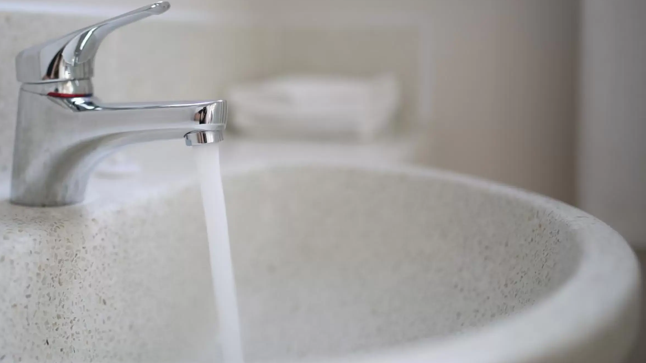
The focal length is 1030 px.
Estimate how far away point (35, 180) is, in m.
0.714
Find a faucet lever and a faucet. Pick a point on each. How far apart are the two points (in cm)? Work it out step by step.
Faucet lever: pixel (74, 50), depth: about 69.1 cm
Faucet: pixel (87, 119), depth: about 69.2 cm
Offset in the image plane: about 4.7 cm
Depth offset = 69.2 - 69.1 = 0.1 cm
Distance = sqrt(offset in the image plane^2 + depth offset^2) = sqrt(4.7^2 + 0.1^2) = 4.7 cm
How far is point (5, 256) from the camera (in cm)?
63.3
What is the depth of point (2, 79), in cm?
77.4
